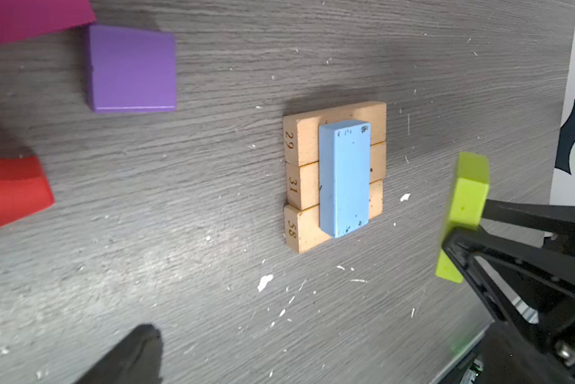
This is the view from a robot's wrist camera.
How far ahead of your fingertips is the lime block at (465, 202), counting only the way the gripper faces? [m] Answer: Around 0.083 metres forward.
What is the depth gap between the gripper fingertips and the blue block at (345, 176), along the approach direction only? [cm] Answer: Something like 11.1 centimetres.
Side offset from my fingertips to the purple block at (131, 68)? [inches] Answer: 2.7 inches left.
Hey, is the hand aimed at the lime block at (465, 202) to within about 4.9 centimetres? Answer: no
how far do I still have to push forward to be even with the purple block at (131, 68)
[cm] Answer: Looks like 7.1 centimetres.
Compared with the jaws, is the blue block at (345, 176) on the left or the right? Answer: The answer is right.
